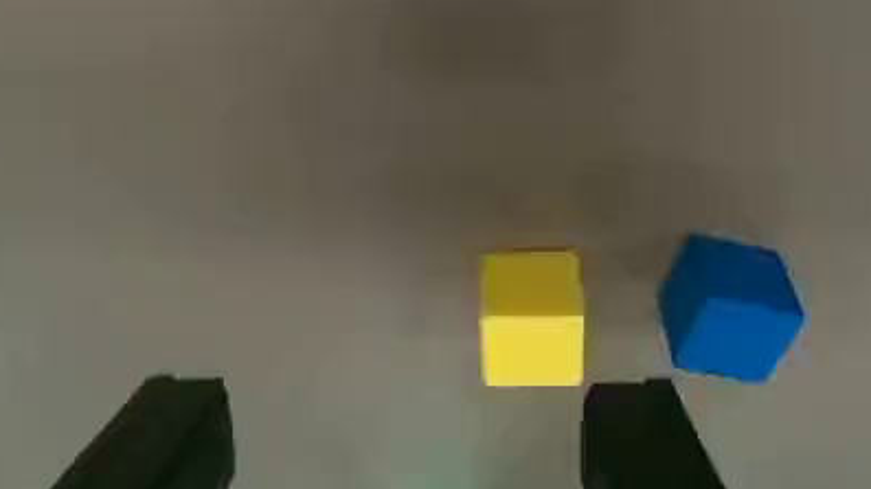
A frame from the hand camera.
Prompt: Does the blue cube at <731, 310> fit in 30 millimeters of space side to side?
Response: No.

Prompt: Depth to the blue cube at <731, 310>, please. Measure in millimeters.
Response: 390 millimeters.

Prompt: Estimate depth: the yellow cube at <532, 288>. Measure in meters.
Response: 0.410 meters.

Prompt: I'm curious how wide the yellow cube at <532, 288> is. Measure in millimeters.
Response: 47 millimeters.

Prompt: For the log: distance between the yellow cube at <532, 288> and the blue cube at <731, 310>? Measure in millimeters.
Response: 93 millimeters.

